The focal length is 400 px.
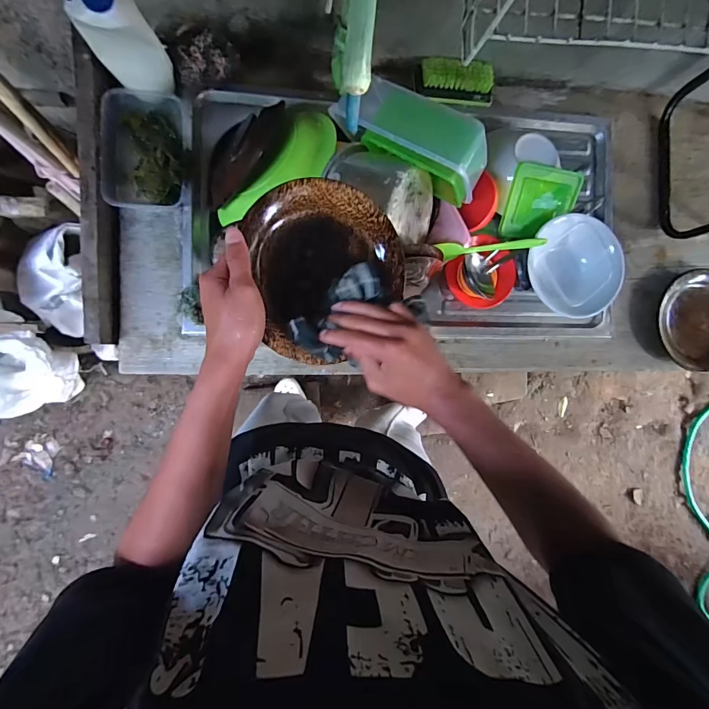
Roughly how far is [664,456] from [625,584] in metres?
1.778

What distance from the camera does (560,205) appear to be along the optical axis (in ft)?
2.250

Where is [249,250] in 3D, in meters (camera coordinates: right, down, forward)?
(-0.106, -0.105, 0.405)

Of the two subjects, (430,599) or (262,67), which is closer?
(430,599)

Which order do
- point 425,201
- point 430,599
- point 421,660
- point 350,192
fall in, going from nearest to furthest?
1. point 421,660
2. point 430,599
3. point 350,192
4. point 425,201

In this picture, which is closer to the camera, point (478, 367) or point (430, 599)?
point (430, 599)

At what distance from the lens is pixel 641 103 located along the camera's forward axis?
2.461 feet

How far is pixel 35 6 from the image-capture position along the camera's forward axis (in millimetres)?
665

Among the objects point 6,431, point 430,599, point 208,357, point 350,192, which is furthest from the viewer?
point 6,431

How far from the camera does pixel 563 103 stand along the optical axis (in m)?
0.745

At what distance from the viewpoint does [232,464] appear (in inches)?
20.16

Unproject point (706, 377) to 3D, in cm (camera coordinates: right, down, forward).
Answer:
(146.3, 9.4, 166.3)

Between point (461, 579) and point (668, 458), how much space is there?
75.28 inches

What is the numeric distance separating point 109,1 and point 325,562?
635mm

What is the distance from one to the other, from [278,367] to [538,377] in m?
1.305

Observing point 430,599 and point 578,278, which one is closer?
point 430,599

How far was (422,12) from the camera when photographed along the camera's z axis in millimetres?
582

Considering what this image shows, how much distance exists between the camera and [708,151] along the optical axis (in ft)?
2.495

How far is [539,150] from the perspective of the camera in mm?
648

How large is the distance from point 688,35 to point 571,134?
27.0cm

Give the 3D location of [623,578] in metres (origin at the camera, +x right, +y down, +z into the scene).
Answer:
(0.218, 0.182, 0.325)

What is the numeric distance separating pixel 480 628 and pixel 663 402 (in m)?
1.920

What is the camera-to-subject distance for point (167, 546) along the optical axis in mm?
348
